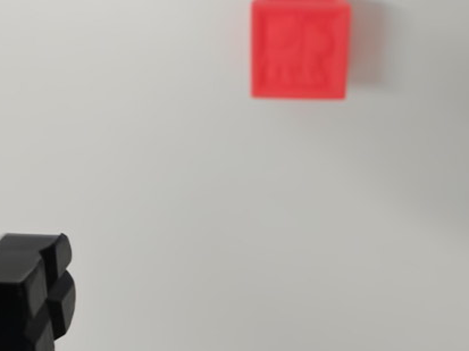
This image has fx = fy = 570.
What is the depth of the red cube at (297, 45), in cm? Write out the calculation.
Physical size ≈ 5.2 cm
Opposite edges: (252, 44), (347, 47)
Apparent size = √((347 - 252)² + (47 - 44)²) = 95 px
Distance = focal length · physical size / apparent size = 570 · 5.2 / 95 = 31.2 cm
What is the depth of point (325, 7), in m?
0.311
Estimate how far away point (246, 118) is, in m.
0.379
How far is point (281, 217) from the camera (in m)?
0.398
